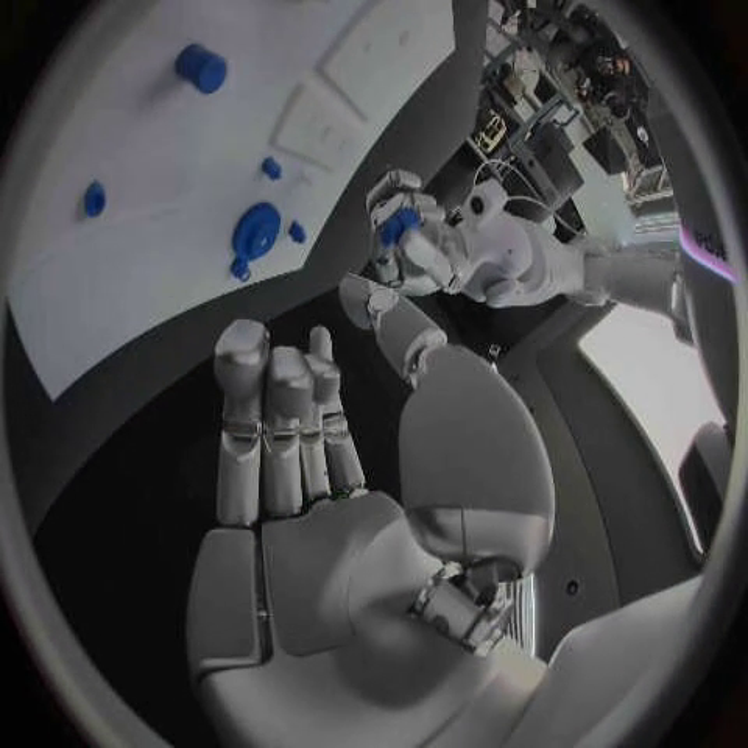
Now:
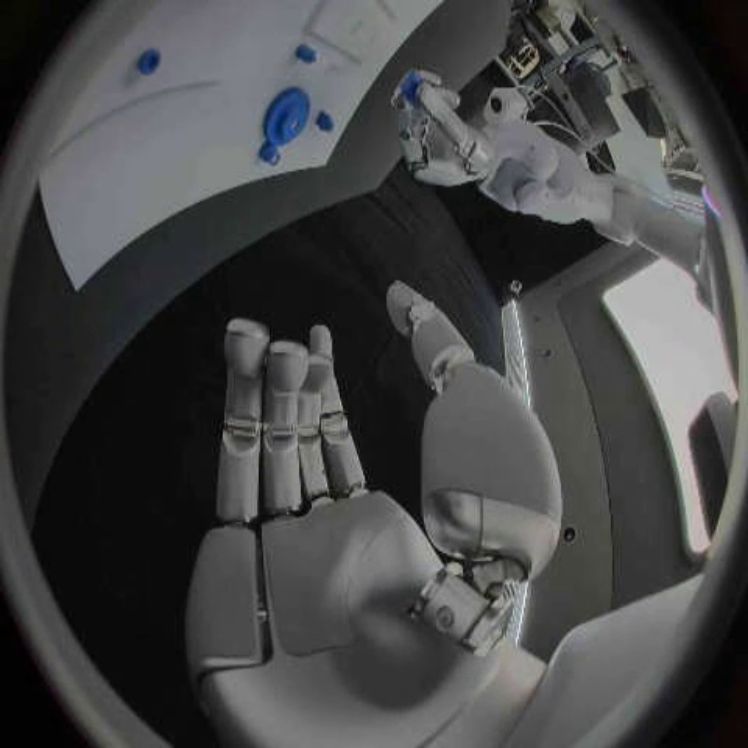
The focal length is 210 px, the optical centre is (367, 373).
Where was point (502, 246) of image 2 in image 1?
[478, 314]
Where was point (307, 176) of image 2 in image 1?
[283, 280]
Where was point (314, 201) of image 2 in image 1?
[291, 300]
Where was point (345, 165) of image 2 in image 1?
[321, 264]
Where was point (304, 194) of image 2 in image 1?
[281, 295]
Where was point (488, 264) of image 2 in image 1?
[466, 332]
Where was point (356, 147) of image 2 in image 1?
[331, 246]
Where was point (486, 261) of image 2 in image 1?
[464, 330]
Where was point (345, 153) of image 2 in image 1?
[320, 254]
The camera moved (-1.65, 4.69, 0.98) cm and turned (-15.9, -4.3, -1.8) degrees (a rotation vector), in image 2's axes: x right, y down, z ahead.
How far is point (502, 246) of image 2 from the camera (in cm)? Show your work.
Same point in image 1: (478, 314)
Lens distortion: too large to triangulate
Estimated depth ≈ 230.4 cm
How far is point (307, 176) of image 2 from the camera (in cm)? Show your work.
Same point in image 1: (283, 280)
Lens distortion: too large to triangulate
Estimated depth ≈ 30.5 cm
